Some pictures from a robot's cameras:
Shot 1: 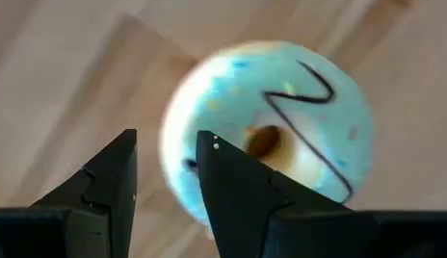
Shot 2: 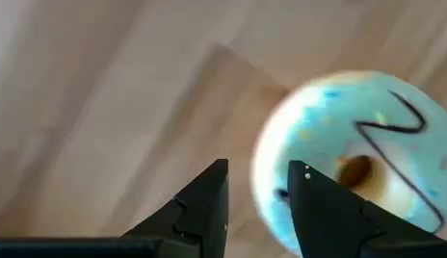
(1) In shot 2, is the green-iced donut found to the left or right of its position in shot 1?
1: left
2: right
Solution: 2
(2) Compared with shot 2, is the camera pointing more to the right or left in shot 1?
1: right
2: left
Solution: 1
